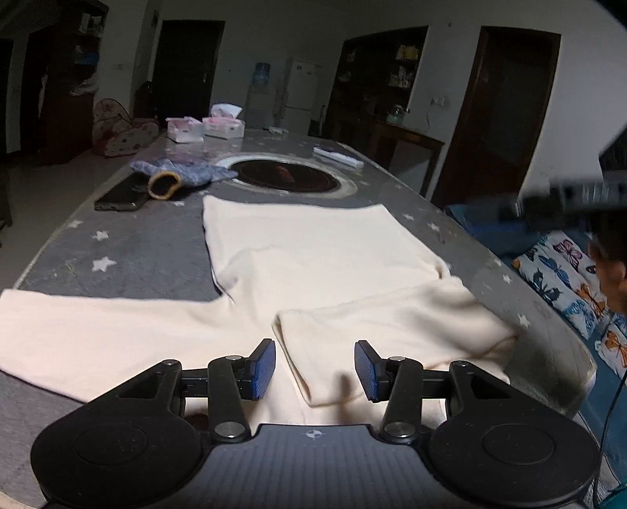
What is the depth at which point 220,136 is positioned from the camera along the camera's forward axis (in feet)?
2.573

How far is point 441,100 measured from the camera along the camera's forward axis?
2.229 m

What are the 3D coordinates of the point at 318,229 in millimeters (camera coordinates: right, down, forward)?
(5, -58, 362)

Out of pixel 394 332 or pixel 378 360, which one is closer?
pixel 378 360

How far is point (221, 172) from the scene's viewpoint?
0.491 metres

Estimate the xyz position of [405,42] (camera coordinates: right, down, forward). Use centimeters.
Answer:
(108.6, -282.8, 255.2)

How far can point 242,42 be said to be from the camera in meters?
3.372

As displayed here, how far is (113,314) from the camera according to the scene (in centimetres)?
18.0

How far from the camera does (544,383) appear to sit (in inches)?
8.53

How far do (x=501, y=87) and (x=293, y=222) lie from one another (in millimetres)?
2589

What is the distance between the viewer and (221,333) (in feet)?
0.629

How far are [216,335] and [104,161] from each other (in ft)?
11.212

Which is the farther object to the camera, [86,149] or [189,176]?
[86,149]

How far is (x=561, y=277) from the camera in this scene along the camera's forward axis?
3.598 feet

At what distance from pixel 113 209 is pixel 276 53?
4814 mm

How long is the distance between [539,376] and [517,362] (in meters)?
0.034

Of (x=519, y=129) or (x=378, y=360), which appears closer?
(x=378, y=360)

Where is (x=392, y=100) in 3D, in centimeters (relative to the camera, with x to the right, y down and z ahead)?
(94.7, -213.8, 300.0)

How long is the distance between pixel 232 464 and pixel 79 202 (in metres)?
2.427

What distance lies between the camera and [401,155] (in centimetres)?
289.8

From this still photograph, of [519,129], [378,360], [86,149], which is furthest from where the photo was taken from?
[86,149]

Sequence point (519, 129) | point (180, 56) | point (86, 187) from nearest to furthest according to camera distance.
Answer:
point (519, 129)
point (86, 187)
point (180, 56)

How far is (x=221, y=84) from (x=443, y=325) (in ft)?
16.102
